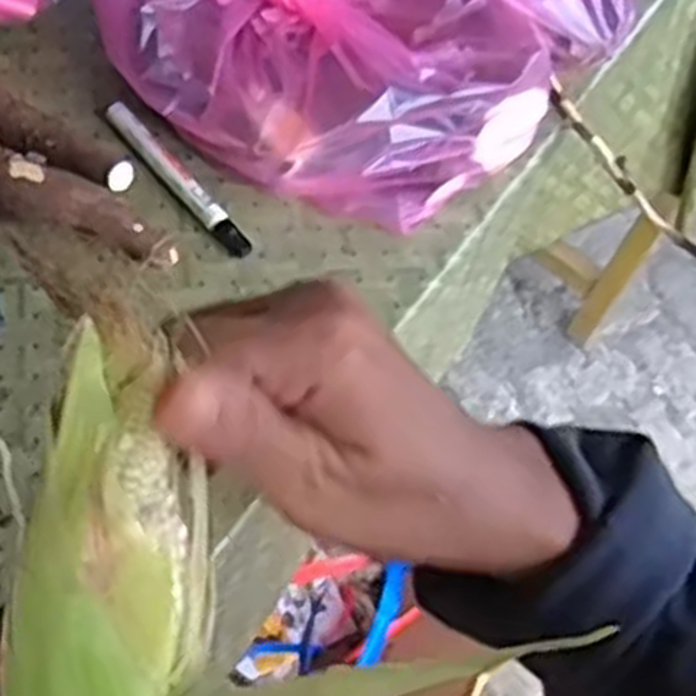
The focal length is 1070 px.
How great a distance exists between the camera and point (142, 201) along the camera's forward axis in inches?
27.66

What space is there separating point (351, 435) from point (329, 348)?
22 millimetres

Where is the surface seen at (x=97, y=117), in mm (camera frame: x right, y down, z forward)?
(-174, -160, 719)

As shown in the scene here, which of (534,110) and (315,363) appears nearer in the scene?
(315,363)

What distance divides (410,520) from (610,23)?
1.810 feet

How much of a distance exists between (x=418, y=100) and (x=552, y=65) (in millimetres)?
126

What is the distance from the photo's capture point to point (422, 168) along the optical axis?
2.301 feet

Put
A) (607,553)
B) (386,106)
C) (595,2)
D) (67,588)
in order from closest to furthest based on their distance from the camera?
(67,588) < (607,553) < (386,106) < (595,2)

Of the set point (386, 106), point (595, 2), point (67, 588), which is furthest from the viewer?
point (595, 2)

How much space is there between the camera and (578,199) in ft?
3.680

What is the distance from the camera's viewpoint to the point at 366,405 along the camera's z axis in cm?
27.3

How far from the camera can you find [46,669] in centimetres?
25.4

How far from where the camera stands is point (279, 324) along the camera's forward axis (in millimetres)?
273

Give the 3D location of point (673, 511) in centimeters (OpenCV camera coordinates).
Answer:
(9.3, 4.6, 32.1)

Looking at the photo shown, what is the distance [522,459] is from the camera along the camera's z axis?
311 millimetres

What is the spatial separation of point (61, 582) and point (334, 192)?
0.484 m

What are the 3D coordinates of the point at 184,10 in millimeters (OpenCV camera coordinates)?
(-107, -221, 677)

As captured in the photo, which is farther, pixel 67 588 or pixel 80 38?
pixel 80 38

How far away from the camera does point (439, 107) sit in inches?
26.59

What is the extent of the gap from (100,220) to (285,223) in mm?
128

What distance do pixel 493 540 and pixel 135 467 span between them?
102 mm

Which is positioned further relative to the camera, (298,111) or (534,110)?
(534,110)

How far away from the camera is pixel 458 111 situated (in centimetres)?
68.1
